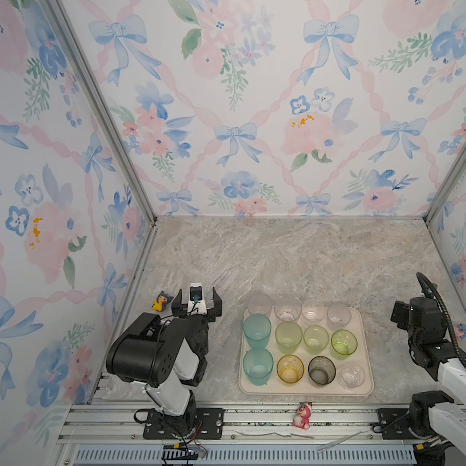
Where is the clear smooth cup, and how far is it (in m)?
(286, 310), 0.961 m
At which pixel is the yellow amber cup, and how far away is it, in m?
(291, 368), 0.840 m
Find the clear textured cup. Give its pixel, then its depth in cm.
(258, 305), 94.8 cm
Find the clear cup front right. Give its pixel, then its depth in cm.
(359, 292), 102.1 cm
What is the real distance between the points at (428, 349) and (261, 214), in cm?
84.4
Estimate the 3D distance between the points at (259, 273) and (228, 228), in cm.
26.8
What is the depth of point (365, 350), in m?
0.88
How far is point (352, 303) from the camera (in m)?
0.99
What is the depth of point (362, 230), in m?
1.21
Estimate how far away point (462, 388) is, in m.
0.54
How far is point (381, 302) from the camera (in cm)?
99.6
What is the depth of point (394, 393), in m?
0.81
